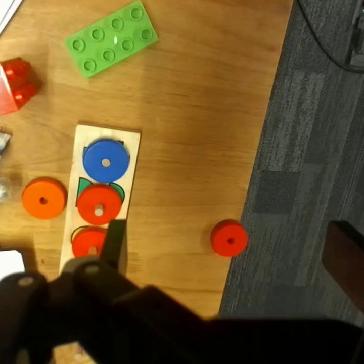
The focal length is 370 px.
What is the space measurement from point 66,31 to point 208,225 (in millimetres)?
216

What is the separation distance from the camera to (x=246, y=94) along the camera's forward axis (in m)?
0.33

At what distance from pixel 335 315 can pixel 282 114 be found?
3.213ft

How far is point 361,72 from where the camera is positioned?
1.31m

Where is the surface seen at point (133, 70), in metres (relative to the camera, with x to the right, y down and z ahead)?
(-0.040, -0.091, 0.302)

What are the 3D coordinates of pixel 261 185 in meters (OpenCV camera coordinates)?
(0.287, 0.012, 1.377)

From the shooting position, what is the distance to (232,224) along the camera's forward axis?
365mm

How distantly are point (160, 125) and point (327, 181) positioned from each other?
48.92 inches

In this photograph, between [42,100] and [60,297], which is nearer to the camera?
[60,297]

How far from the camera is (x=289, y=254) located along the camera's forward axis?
4.987ft

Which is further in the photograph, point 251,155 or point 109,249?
point 251,155

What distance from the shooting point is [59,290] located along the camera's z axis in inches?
4.34

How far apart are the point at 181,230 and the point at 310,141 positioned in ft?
3.64

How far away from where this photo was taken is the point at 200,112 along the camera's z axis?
32.7 centimetres

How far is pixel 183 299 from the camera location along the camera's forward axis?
397 millimetres

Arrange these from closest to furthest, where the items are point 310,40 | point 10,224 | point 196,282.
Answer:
point 10,224, point 196,282, point 310,40

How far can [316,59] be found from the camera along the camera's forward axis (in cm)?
125.6
